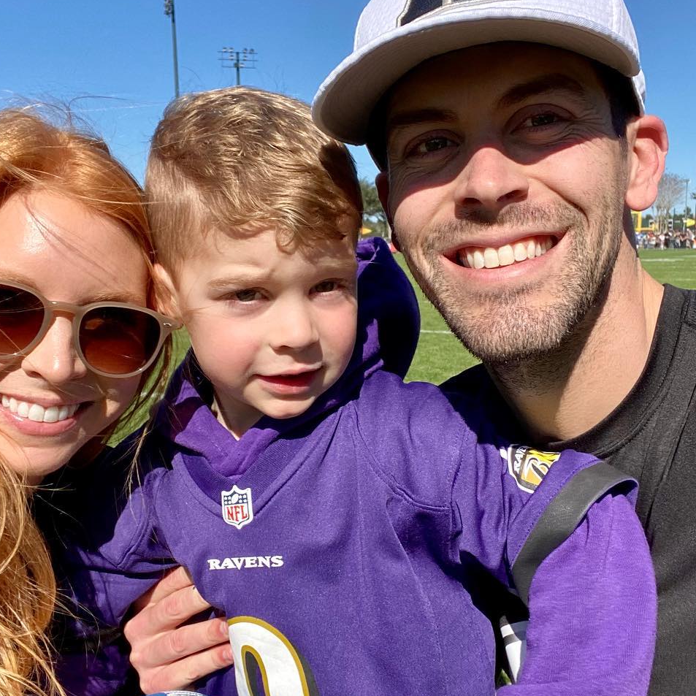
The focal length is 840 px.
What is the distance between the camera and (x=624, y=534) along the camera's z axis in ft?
6.28

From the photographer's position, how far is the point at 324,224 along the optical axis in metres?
2.30

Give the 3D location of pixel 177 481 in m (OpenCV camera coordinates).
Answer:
(-0.49, 0.39, 2.43)

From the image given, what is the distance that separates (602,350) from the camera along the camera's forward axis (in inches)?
87.4

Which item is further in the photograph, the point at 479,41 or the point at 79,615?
the point at 79,615

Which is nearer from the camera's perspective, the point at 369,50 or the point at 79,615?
the point at 369,50

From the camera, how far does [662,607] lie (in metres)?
1.99

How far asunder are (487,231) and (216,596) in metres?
1.24

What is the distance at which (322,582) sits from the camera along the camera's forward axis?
218 centimetres

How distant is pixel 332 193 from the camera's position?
234 cm

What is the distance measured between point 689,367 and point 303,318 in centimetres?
97

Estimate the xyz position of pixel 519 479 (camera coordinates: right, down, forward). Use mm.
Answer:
(425, 326, 2091)

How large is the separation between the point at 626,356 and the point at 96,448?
1623mm

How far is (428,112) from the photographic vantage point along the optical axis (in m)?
2.24

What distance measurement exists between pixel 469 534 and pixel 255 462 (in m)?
0.63

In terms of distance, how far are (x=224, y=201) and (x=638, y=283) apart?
3.77 feet

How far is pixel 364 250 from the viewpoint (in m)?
2.73

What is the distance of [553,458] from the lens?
211 cm

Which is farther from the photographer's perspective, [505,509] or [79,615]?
[79,615]

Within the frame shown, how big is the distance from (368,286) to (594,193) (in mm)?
740

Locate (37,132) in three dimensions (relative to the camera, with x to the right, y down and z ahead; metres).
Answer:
(-0.87, -0.60, 2.37)
